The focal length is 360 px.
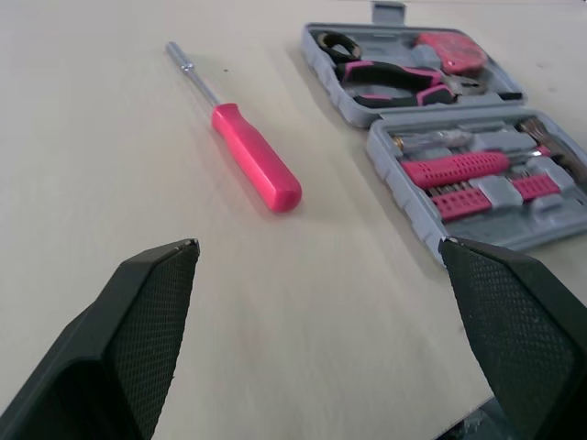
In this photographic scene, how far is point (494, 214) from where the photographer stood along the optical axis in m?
0.24

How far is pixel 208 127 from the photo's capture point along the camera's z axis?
0.802 ft

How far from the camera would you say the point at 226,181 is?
8.71 inches

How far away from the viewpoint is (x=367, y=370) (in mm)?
174

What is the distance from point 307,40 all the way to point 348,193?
152 millimetres

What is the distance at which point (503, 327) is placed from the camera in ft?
0.24

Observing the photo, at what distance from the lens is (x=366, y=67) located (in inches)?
11.57

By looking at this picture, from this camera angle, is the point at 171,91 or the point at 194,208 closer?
the point at 194,208

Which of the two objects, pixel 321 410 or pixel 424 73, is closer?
pixel 321 410

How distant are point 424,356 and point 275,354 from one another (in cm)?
7.8

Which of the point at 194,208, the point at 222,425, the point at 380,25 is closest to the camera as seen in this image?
the point at 222,425

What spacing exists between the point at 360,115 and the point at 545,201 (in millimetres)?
145

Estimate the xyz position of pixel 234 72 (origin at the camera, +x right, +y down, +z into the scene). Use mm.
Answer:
(-48, -119, 287)

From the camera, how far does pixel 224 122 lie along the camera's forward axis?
0.749 ft

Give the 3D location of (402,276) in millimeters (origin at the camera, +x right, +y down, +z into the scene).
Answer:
(63, 32, 211)

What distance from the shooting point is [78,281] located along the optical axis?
16.7cm

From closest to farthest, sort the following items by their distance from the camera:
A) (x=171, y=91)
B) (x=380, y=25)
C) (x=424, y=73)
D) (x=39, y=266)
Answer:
(x=39, y=266) → (x=171, y=91) → (x=424, y=73) → (x=380, y=25)

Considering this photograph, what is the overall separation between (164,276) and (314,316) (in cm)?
11.8

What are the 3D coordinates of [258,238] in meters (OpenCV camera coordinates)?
(-0.020, 0.010, 0.202)

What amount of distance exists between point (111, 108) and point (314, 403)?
217 millimetres

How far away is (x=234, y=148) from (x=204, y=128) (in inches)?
1.44

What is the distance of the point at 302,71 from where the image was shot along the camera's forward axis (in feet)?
1.01

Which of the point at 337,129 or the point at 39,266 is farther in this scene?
the point at 337,129
